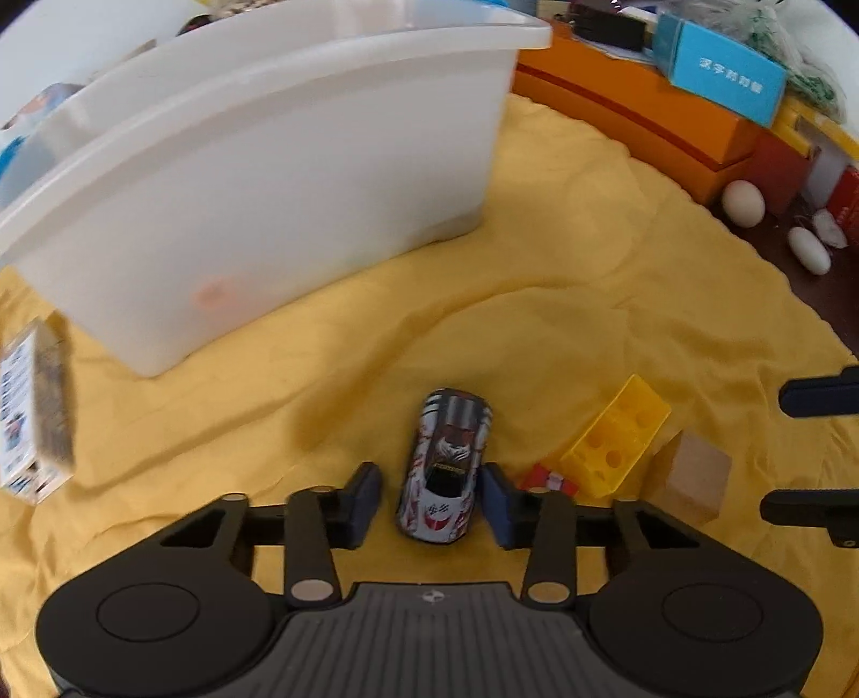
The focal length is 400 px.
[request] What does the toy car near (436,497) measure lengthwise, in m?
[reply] 0.060
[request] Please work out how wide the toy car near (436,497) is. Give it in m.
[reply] 0.026
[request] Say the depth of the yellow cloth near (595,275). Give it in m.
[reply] 0.210
